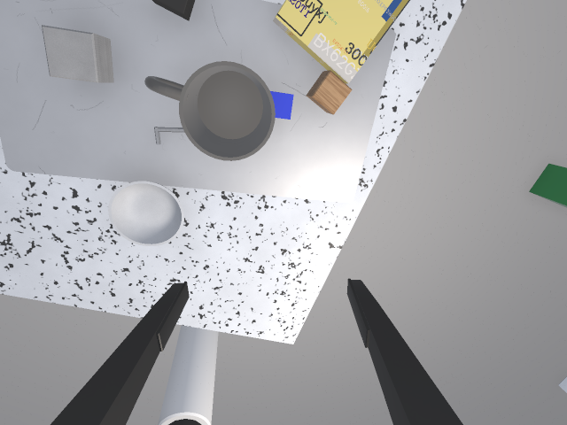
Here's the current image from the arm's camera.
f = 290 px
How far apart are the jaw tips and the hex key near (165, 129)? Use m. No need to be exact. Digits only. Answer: 0.26
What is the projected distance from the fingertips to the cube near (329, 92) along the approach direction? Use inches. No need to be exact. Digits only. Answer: 8
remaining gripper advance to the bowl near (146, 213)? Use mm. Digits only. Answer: 220
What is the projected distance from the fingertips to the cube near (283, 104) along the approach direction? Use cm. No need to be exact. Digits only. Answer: 21
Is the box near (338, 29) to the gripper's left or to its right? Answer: right
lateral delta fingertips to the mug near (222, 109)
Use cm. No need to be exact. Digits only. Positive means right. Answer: -6
